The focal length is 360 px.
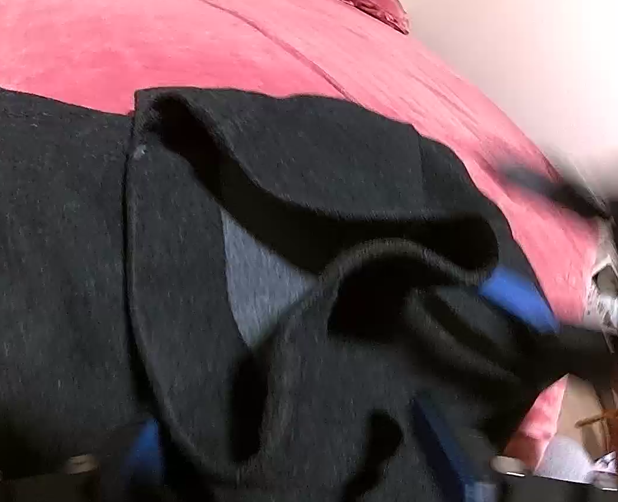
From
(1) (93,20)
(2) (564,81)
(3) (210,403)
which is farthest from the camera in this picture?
(2) (564,81)

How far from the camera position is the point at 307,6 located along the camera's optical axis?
2.120ft

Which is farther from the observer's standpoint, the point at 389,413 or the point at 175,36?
the point at 175,36

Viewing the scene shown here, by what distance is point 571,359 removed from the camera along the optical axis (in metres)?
0.133

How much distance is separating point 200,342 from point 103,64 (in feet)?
0.752

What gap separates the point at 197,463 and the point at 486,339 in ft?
0.459

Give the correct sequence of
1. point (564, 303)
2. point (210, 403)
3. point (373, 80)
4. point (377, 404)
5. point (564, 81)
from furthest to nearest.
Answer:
point (564, 81)
point (373, 80)
point (564, 303)
point (377, 404)
point (210, 403)

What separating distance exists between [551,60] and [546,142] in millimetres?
432

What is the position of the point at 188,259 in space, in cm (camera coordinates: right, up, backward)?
(-4.5, -0.3, -12.9)

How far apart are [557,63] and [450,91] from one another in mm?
1156

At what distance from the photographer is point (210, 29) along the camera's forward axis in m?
0.327

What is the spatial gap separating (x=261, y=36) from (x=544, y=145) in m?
1.566

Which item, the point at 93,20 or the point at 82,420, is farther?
the point at 93,20

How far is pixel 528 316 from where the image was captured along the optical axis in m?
0.143

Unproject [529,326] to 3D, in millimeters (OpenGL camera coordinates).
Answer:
(105, -33, -144)

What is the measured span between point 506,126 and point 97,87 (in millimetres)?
990

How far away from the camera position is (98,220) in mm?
123

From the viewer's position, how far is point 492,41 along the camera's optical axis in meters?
1.463

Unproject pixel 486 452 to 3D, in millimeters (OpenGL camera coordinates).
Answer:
(46, -50, -73)

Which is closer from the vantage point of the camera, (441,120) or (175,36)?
(175,36)

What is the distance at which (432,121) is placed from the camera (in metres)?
0.459

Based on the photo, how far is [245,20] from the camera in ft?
1.296

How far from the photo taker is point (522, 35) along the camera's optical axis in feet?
4.381
